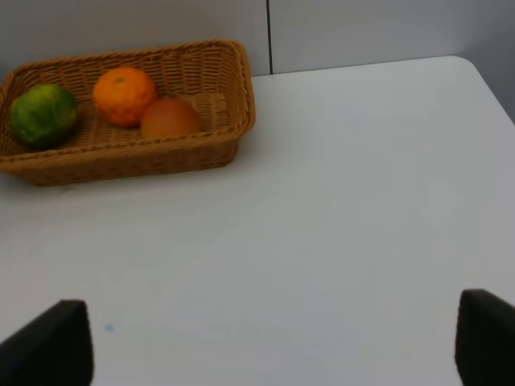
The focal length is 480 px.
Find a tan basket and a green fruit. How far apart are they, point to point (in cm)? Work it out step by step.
Tan basket: pixel (241, 88), depth ≈ 54.9 cm
Green fruit: pixel (43, 114), depth ≈ 53.2 cm
Gap in the image plane ≈ 21.7 cm
Depth gap = 54.9 − 53.2 = 1.7 cm
Distance = √(gap in the image plane² + depth gap²) = √(21.7² + 1.7²) = 21.8 cm
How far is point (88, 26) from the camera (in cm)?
59.5
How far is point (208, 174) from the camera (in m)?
0.546
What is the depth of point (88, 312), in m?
0.437
